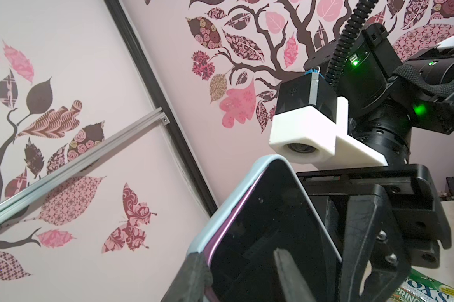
### How far ahead, along the approach direction, is the phone at pixel (265, 261) from the gripper fingers? Use a full sentence.
Measured along the approach axis, the fingertips are short of the phone at pixel (265, 261) by 0.020 meters.

### How far does the phone at pixel (265, 261) sit to either side of the jaws? Use a full sentence.
With respect to the gripper tips, the lateral displacement of the phone at pixel (265, 261) is 0.015 meters to the right.

